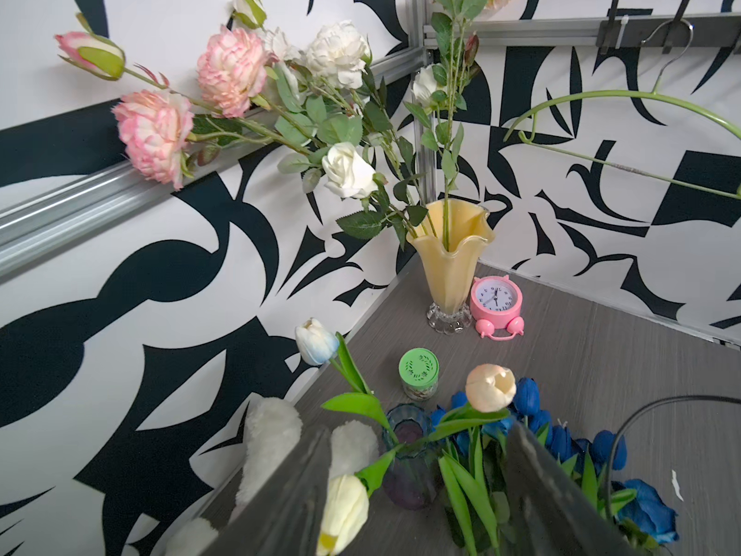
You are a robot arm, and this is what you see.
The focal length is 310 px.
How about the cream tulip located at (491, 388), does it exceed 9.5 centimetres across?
No.

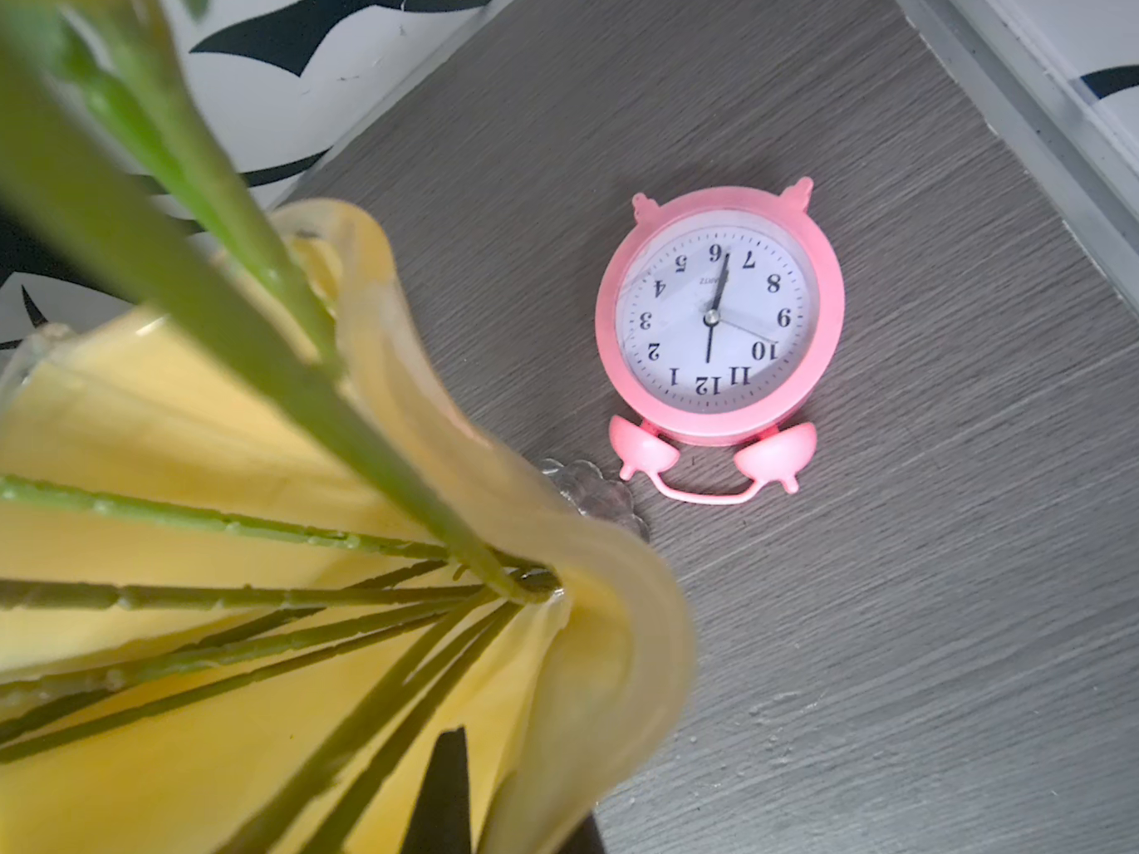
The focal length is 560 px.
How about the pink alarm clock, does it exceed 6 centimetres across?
Yes.

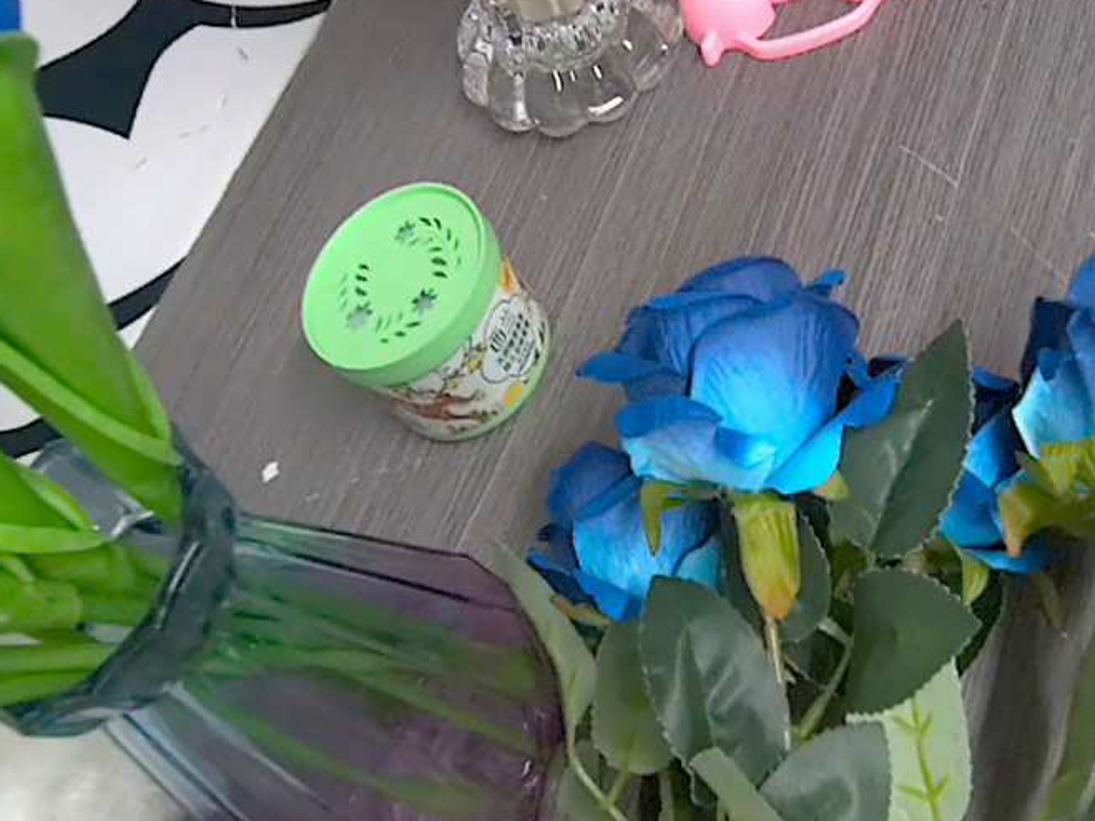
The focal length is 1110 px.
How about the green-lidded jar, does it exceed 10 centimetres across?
No.

